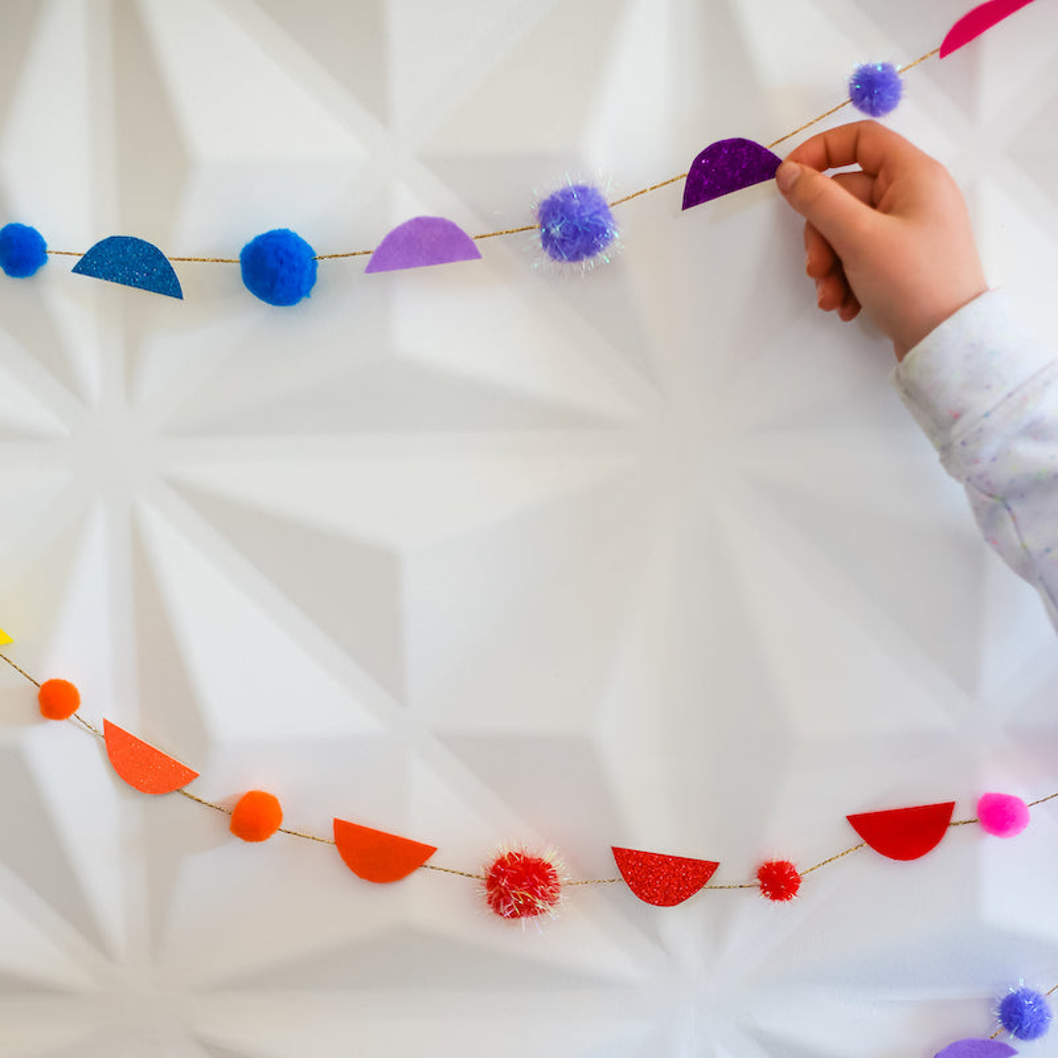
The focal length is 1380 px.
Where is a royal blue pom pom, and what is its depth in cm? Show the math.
Position in the image: (575, 224)
Opposite edges: (575, 262), (577, 184)
Size in pixels = √((577 − 575)² + (262 − 184)²) = 78 px
True size ≈ 2.9 cm
Depth = focal length × true size / size in pixels = 1380 × 2.9 / 78 = 51.3 cm
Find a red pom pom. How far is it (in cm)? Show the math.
Position in the image: (521, 885)
Opposite edges: (486, 882), (561, 888)
Size in pixels = √((561 − 486)² + (888 − 882)²) = 75 px
True size ≈ 2.9 cm
Depth = focal length × true size / size in pixels = 1380 × 2.9 / 75 = 53.4 cm
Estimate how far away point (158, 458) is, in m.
0.535
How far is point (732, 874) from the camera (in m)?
0.542
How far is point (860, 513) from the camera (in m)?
0.527
